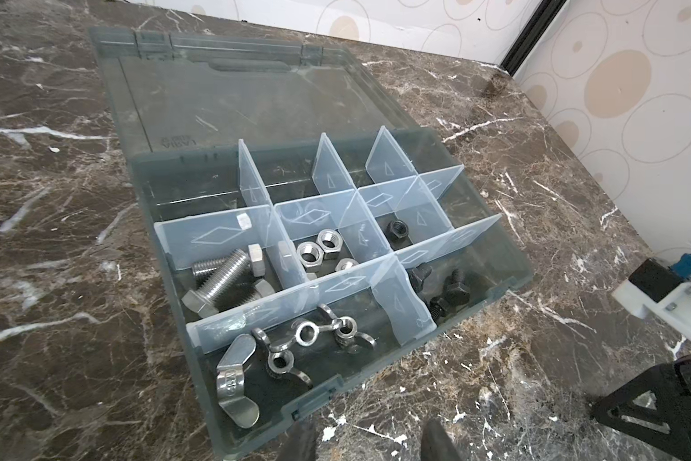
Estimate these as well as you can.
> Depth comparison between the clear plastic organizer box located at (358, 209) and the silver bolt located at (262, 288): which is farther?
clear plastic organizer box
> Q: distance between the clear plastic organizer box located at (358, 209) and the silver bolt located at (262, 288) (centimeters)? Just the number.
9.8
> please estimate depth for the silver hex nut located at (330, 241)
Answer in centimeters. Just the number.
28.7
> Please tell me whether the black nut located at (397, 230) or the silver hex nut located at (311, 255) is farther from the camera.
black nut
